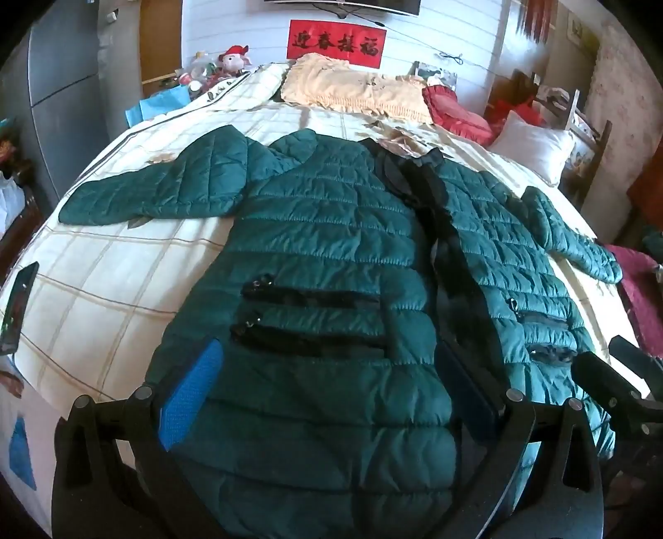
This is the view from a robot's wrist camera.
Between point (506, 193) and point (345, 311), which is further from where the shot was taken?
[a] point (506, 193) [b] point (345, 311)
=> a
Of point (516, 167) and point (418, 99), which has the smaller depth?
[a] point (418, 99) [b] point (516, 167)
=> b
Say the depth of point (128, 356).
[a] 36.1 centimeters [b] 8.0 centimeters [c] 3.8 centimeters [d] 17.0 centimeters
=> d
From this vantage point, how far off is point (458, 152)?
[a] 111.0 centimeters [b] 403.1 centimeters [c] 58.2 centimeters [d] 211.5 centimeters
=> c
